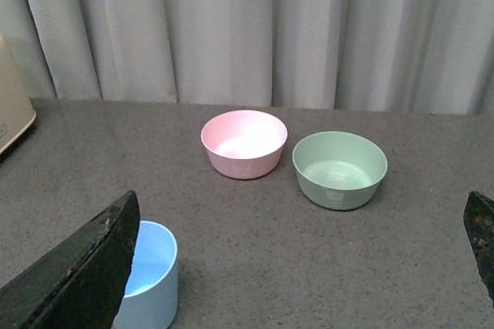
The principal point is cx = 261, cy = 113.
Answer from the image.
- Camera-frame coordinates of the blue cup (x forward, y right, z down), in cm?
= (32.1, -9.3, 16.3)
